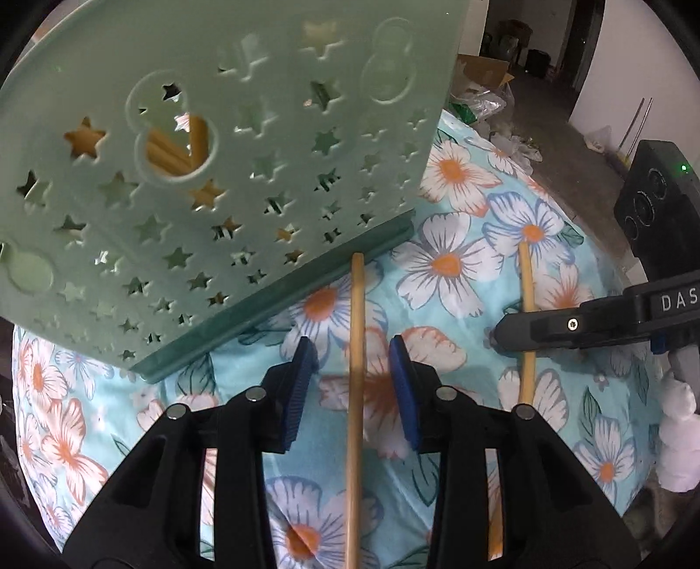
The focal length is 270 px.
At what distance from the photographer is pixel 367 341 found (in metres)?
0.11

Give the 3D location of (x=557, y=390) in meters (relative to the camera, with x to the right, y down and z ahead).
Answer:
(0.105, 0.057, 0.098)

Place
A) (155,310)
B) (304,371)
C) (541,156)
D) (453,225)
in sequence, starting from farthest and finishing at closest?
(541,156)
(453,225)
(304,371)
(155,310)

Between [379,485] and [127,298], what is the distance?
0.11 metres

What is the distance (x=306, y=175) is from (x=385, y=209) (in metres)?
0.05

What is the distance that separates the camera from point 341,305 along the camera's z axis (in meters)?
0.12

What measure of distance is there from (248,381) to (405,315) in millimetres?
76

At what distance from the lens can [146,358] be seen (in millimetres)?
93

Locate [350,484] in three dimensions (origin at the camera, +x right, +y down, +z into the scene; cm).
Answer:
(-0.1, 8.0, 8.2)

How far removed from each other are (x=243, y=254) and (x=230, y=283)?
0.049 ft

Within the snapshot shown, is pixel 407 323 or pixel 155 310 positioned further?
pixel 407 323

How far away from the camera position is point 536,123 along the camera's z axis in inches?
53.43

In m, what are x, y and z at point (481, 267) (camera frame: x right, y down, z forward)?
(0.069, -0.006, 0.130)

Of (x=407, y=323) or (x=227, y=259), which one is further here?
(x=407, y=323)

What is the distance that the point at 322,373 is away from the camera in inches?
4.20

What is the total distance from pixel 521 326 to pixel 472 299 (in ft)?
0.10

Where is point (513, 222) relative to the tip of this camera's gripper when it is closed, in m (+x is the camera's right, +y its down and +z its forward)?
(0.100, -0.070, 0.011)

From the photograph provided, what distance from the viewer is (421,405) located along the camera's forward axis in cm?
7.4

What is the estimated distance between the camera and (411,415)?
7.5 cm

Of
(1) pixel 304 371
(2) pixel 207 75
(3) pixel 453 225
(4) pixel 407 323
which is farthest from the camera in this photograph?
(3) pixel 453 225

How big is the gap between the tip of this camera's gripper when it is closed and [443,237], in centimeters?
7.7

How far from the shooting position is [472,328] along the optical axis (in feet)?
0.38

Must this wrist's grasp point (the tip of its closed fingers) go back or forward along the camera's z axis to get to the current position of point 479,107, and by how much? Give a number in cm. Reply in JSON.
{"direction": "forward", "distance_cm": 45.7}

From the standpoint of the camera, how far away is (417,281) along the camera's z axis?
0.421 feet

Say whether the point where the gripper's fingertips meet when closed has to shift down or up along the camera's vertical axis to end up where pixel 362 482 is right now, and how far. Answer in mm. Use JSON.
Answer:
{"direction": "down", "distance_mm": 47}

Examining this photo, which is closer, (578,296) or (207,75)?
(207,75)

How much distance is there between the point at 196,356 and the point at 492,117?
138.7 cm
